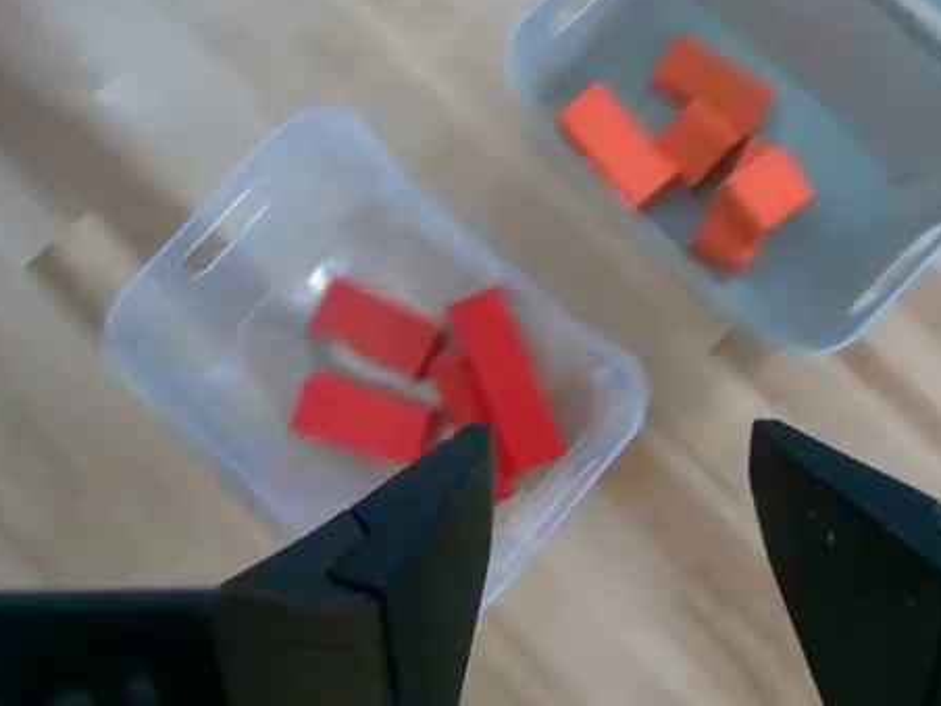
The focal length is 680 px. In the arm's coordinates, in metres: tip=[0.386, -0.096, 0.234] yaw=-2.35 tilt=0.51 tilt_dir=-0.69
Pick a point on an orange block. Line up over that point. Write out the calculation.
Orange block: at (598, 123)
Spot straight below the gripper: (611, 438)
Gap right in the image ≈ -0.005 m
Gap up in the image ≈ 0.153 m
Image right, in the arm's axes = (cos(yaw), sin(yaw)) = (cos(-2.35), sin(-2.35)) = (-0.703, -0.711)
Image up, in the arm's axes = (-sin(yaw), cos(yaw)) = (0.711, -0.703)
Move = gap right × image right + gap up × image up = -0.005 × (-0.703, -0.711) + 0.153 × (0.711, -0.703) = (0.112, -0.104) m
Target = tip + move = (0.386, -0.096) + (0.112, -0.104) = (0.498, -0.200) m
Length of the move = √(0.112² + (-0.104)²) = 0.153 m
Lined up before the move (within 0.02 m)? 0.153 ≥ 0.02, so no
